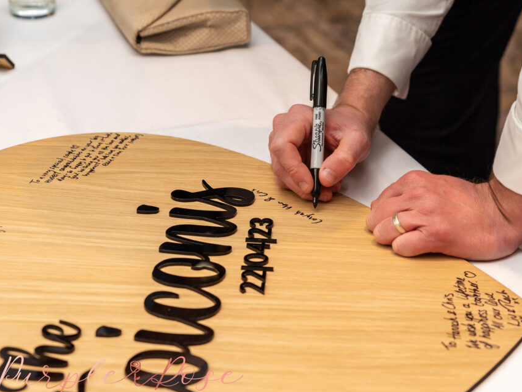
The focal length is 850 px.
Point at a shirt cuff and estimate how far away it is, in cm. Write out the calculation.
Pixel: (389, 48)
Endpoints: (359, 24), (413, 68)
Size in pixels = √((413 - 359)² + (68 - 24)²) = 70 px
Actual size ≈ 7.3 cm
Distance from the camera = focal length · actual size / size in pixels = 850 · 7.3 / 70 = 88.6 cm
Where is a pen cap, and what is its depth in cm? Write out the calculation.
Pixel: (319, 82)
Endpoints: (319, 106), (320, 56)
Size in pixels = √((320 - 319)² + (106 - 56)²) = 50 px
Actual size ≈ 4.7 cm
Distance from the camera = focal length · actual size / size in pixels = 850 · 4.7 / 50 = 79.9 cm
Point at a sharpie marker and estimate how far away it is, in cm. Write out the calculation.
Pixel: (317, 122)
Endpoints: (316, 207), (321, 56)
Size in pixels = √((321 - 316)² + (207 - 56)²) = 151 px
Actual size ≈ 14.0 cm
Distance from the camera = focal length · actual size / size in pixels = 850 · 14.0 / 151 = 78.8 cm
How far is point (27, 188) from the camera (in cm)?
77.1
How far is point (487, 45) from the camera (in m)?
1.059
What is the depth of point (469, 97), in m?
1.089
